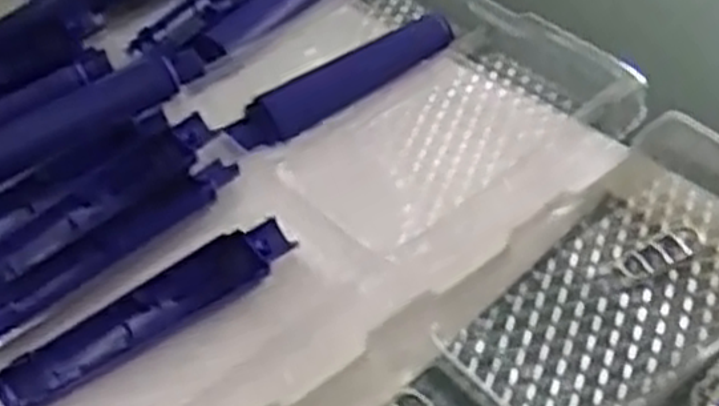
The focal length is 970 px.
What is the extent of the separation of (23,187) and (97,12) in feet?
0.511

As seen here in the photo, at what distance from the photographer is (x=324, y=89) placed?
640 mm

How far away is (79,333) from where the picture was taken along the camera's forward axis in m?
0.505

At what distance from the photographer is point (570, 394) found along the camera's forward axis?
18.93 inches

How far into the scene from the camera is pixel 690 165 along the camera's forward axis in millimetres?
577

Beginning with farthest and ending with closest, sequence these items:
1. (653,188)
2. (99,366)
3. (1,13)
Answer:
(1,13) > (653,188) > (99,366)

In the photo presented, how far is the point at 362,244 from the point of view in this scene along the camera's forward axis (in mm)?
538

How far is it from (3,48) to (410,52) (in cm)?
27.6

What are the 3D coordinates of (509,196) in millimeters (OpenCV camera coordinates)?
(83, -4, 537)

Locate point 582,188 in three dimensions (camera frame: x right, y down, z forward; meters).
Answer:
(0.126, -0.008, 0.546)

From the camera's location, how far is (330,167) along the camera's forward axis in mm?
597

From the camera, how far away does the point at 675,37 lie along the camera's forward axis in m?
1.021

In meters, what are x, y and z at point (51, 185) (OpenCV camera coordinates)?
(-0.186, -0.010, 0.593)

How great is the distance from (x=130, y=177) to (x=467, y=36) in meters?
0.247

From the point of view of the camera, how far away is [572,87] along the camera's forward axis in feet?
2.083

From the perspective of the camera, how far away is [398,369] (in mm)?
482

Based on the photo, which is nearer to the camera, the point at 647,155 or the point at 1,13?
the point at 647,155

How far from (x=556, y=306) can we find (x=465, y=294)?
4.9 centimetres

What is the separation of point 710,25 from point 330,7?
0.482m

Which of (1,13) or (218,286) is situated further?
(1,13)

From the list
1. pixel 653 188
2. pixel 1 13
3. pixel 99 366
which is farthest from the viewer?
pixel 1 13

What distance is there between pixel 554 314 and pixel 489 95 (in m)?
0.184

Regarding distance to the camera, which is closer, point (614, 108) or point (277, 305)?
point (277, 305)
